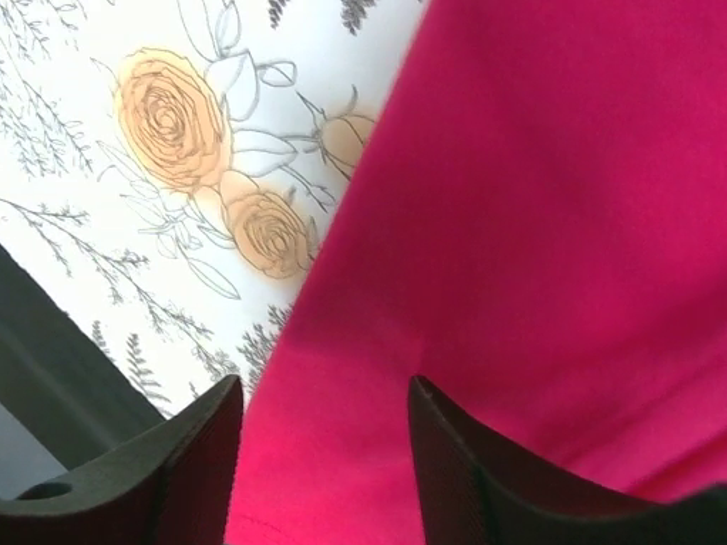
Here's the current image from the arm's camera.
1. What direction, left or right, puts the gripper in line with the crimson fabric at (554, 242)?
right
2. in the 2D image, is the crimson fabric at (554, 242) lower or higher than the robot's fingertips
higher
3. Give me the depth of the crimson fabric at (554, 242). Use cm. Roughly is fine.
12
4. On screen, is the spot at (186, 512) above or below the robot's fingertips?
below
